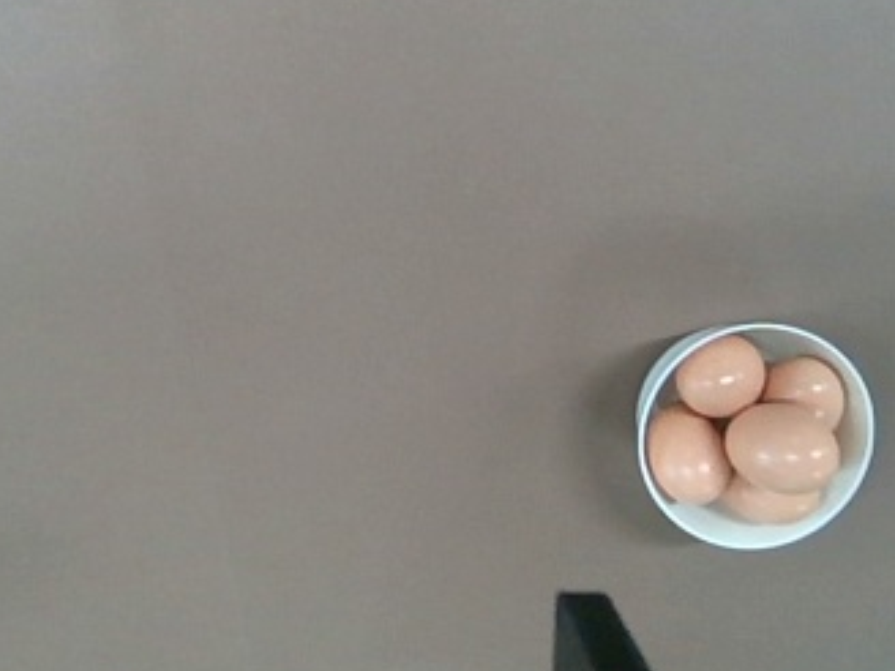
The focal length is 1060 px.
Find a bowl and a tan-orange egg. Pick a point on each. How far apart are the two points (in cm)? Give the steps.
Bowl: pixel (781, 342), depth ~ 54.0 cm
Tan-orange egg: pixel (688, 465), depth ~ 52.0 cm
Gap across the image ~ 8.0 cm
Depth gap = 54.0 - 52.0 = 2.0 cm
Total distance = sqrt(gap across the image**2 + depth gap**2) = sqrt(8.0**2 + 2.0**2) = 8.2 cm
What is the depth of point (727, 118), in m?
0.55
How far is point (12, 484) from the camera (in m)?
0.58
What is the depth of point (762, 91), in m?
0.54
